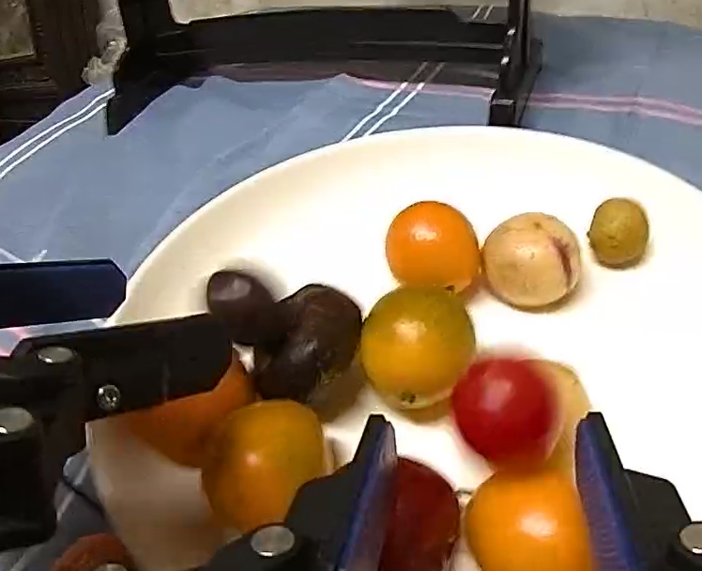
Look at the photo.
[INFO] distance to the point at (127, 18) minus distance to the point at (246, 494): 12.2 inches.
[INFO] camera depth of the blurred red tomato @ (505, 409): 5.2 inches.
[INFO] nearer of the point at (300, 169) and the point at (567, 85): The point at (300, 169).
